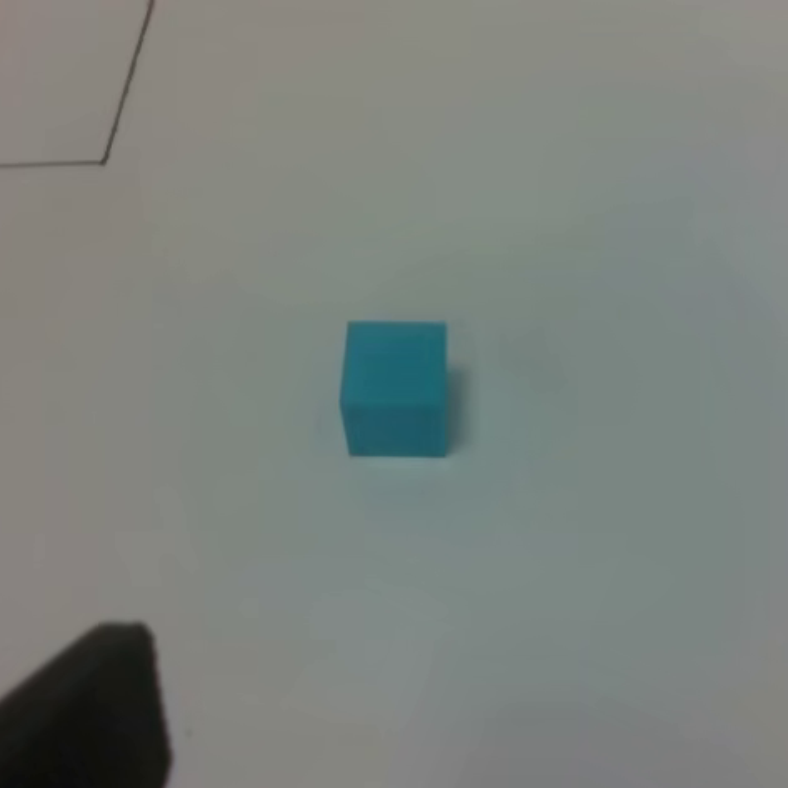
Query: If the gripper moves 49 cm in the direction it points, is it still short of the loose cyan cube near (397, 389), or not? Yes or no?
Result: no
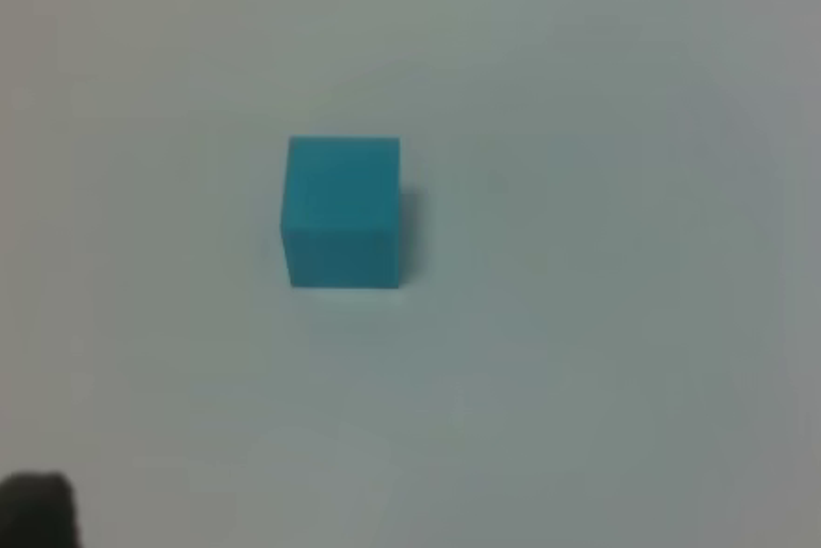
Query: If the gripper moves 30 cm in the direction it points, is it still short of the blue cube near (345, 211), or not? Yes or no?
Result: no
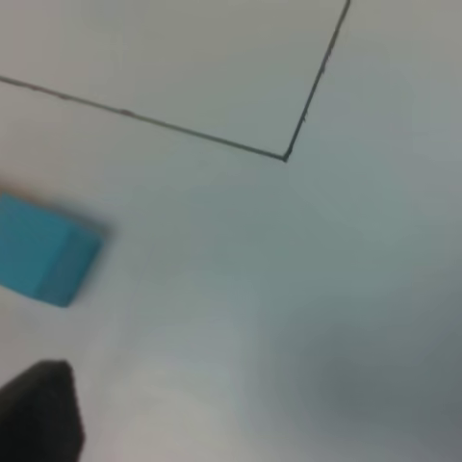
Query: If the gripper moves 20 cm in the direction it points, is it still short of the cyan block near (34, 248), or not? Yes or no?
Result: no
